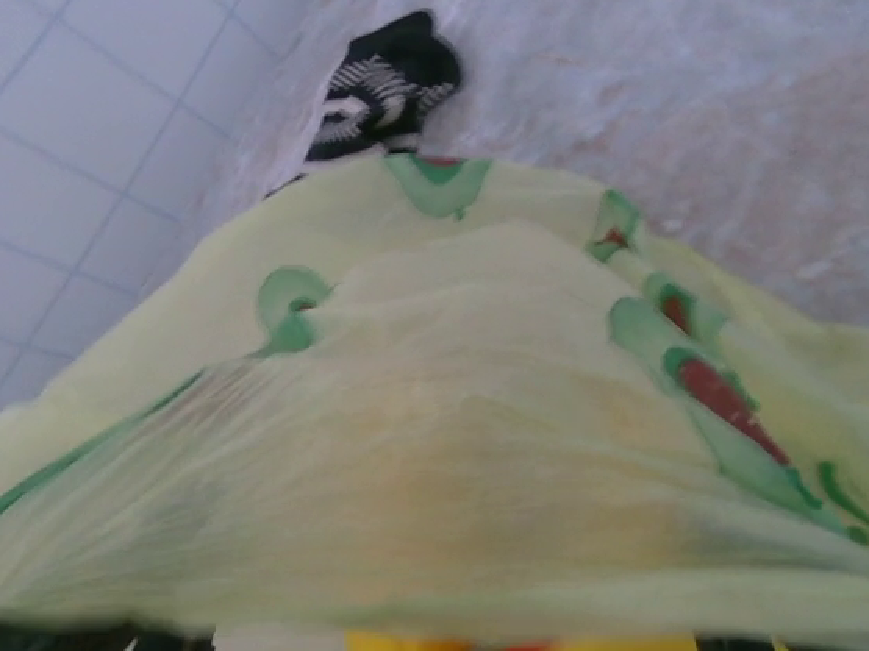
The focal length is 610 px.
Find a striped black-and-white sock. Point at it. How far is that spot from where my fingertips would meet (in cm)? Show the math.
Where the fingertips would meet: at (453, 509), depth ≈ 9.5 cm
Striped black-and-white sock: at (380, 75), depth ≈ 37.2 cm
Ahead = object depth - fingertip depth = 37.2 - 9.5 = 27.7 cm
Right of the fingertips ≈ -3.8 cm
Down from the fingertips ≈ -16.3 cm
Straight-line distance = √(ahead² + right² + down²) = √(27.7² + (-3.8)² + (-16.3)²) = 32.4 cm
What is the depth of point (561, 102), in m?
0.304
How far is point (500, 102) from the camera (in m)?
0.327
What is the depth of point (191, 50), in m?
0.488
